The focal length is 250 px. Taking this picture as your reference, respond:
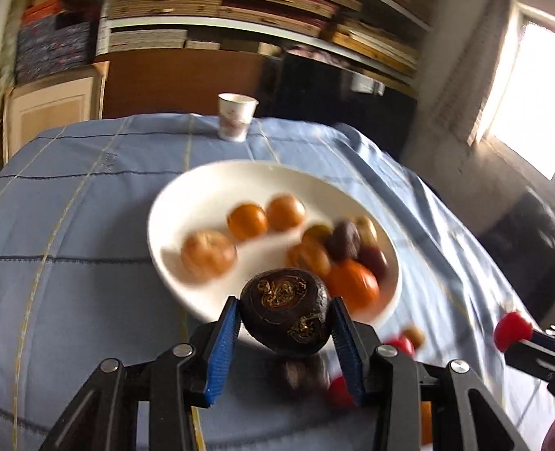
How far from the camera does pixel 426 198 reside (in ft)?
1.49

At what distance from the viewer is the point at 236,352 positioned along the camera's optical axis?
17.2cm

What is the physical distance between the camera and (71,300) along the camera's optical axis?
6.21 inches

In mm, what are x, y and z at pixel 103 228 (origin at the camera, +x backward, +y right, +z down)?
(-228, -190, 1)

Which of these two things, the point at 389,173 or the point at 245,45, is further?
the point at 245,45

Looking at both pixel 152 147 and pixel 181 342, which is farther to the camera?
pixel 152 147

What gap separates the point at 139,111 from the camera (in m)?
1.02

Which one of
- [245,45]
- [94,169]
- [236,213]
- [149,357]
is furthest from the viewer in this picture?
[245,45]

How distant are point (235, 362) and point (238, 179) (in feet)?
0.73

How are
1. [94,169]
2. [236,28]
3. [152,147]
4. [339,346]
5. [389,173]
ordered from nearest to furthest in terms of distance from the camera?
[339,346] < [94,169] < [152,147] < [389,173] < [236,28]

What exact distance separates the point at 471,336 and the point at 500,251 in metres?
1.04

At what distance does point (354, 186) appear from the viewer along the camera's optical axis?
1.433 feet

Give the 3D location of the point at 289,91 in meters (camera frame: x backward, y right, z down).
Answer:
(-1.144, 0.059, -0.680)

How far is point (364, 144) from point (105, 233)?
1.987ft

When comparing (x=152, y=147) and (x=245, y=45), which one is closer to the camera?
(x=152, y=147)

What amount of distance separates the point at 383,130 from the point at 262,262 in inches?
59.88

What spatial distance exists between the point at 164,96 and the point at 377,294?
125.6 cm

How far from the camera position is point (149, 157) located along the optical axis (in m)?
0.36

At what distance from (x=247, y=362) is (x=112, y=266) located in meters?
0.15

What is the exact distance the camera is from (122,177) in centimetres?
30.3

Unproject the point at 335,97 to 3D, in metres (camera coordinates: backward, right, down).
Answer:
(-1.223, 0.311, -0.701)

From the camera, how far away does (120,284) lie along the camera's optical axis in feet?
0.61

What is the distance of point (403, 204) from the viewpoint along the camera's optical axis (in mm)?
403
